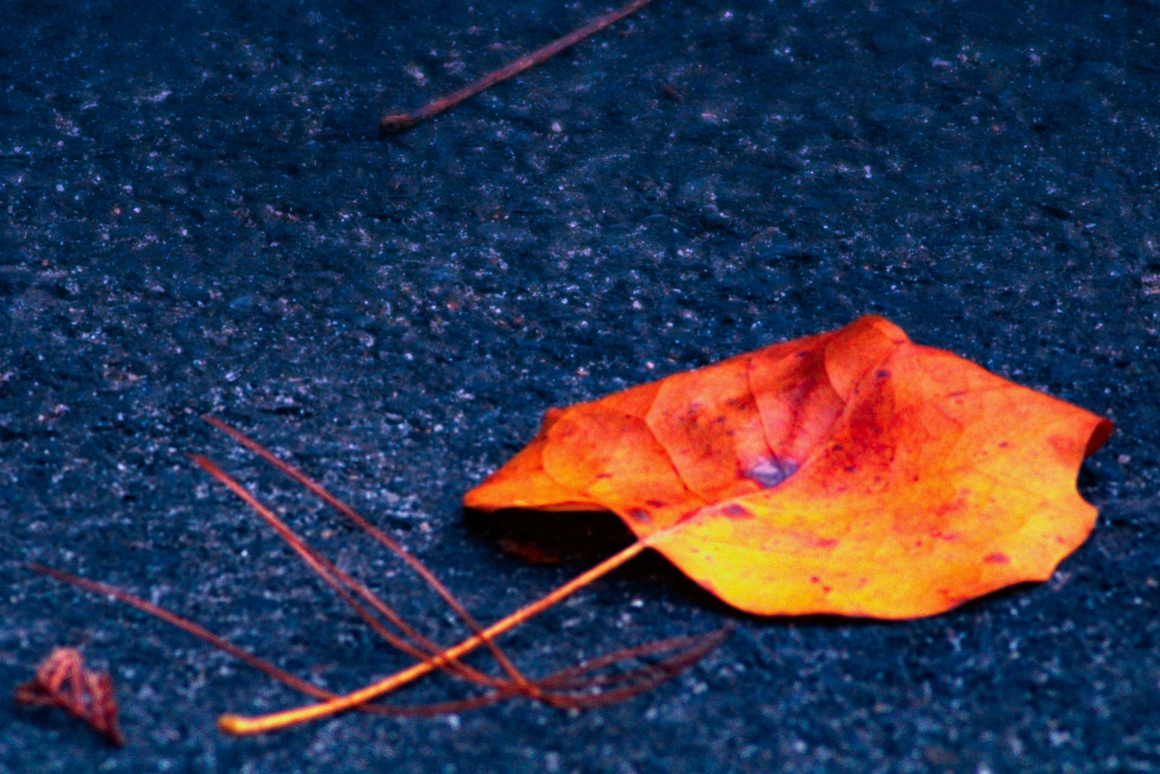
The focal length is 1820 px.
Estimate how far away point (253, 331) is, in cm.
34.7
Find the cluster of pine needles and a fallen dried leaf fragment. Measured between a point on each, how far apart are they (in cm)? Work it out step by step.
Cluster of pine needles: at (407, 637), depth ≈ 27.2 cm
Fallen dried leaf fragment: at (826, 475), depth ≈ 28.4 cm
Offset in the image plane ≈ 6.8 cm
Depth offset = 28.4 − 27.2 = 1.2 cm
Distance = √(offset in the image plane² + depth offset²) = √(6.8² + 1.2²) = 6.9 cm
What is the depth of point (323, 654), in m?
0.269
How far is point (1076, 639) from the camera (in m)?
0.270
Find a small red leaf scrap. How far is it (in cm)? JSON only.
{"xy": [73, 692], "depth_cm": 25.1}
